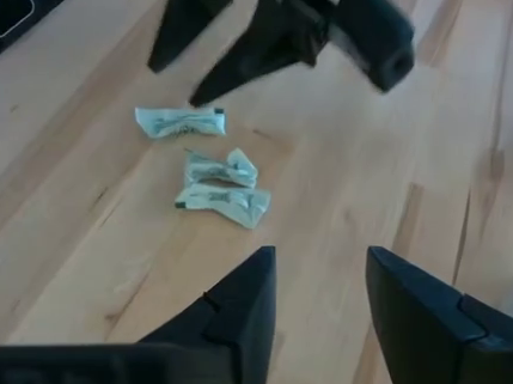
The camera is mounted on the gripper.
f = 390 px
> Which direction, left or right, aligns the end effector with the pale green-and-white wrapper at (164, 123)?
left
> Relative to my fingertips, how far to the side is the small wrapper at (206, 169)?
left 2.6 in
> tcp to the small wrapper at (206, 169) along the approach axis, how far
around 5.8 in
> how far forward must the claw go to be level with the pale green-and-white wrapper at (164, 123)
around 6.9 in
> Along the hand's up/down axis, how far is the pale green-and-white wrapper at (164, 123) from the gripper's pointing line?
up 0.5 in
